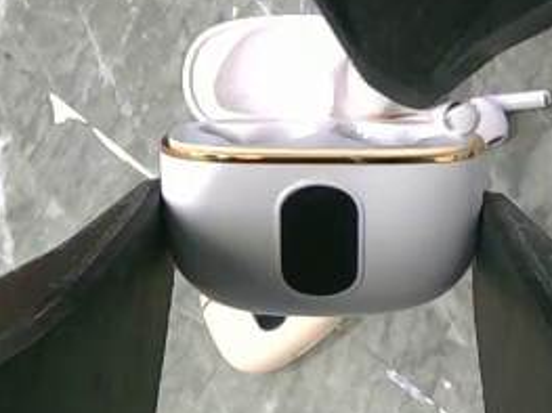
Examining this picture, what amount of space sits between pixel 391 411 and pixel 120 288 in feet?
0.595

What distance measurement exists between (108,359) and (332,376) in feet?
0.618

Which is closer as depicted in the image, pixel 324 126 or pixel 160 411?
pixel 324 126

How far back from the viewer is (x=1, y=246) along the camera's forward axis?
0.384 meters

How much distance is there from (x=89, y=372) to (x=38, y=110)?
319mm

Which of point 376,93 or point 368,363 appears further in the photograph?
point 368,363

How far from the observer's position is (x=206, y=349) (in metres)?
0.316

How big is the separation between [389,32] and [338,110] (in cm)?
2.7

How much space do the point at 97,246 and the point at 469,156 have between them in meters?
0.057

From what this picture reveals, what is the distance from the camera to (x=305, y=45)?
14.8cm

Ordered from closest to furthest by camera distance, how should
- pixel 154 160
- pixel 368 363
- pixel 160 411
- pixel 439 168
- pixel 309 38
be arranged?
pixel 439 168
pixel 309 38
pixel 368 363
pixel 160 411
pixel 154 160

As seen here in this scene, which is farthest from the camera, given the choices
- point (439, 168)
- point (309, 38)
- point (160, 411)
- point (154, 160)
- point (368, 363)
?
point (154, 160)

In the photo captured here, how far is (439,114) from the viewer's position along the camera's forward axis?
0.138 meters

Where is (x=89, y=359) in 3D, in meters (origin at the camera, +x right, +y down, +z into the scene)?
(-0.022, 0.018, 0.102)

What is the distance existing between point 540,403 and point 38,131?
0.340 meters

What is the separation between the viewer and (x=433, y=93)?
12.8 centimetres

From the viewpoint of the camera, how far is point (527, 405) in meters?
0.098

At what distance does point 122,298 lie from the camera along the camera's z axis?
0.113 meters

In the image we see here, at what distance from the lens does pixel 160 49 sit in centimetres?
37.4

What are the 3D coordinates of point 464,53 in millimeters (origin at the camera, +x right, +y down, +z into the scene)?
(27, -22, 114)

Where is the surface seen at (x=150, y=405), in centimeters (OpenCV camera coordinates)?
(-1.9, 3.0, 13.1)

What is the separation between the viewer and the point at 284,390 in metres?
0.296
